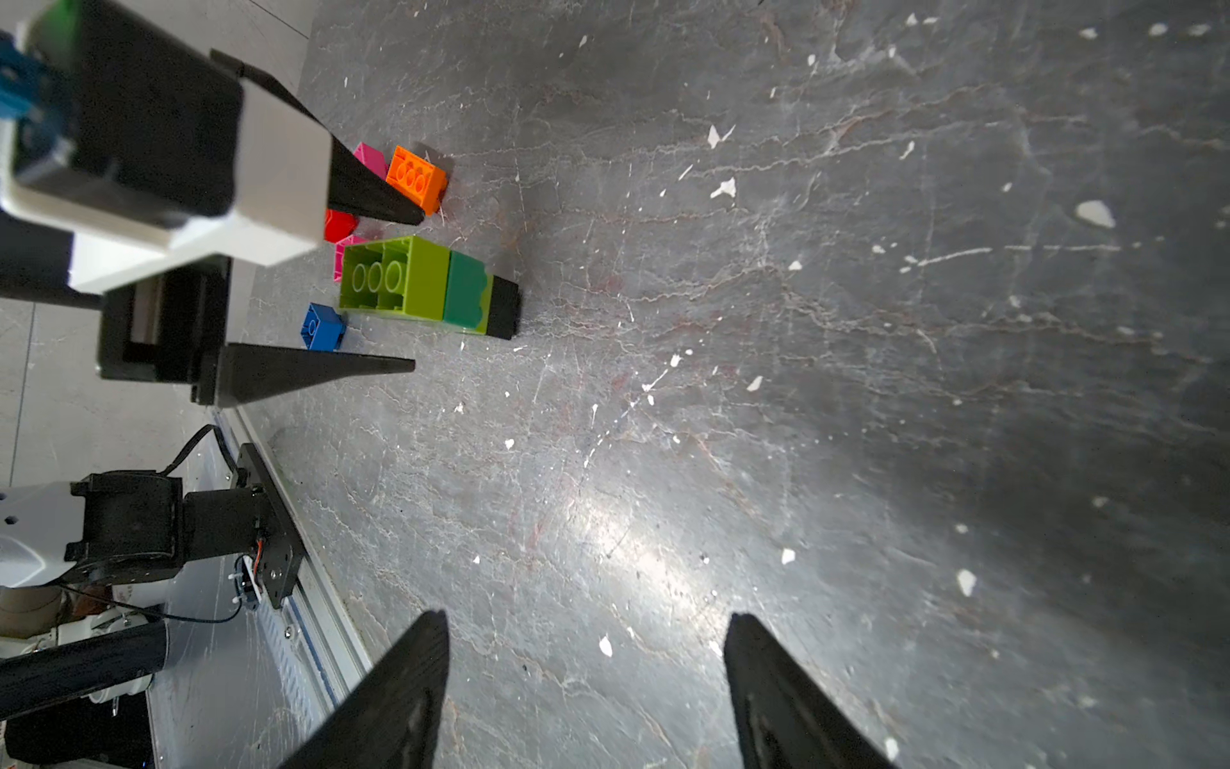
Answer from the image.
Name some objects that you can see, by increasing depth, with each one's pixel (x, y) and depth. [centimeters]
green toy block: [467, 284], 21.5 cm
orange toy block: [422, 182], 31.5 cm
blue toy block: [323, 329], 38.0 cm

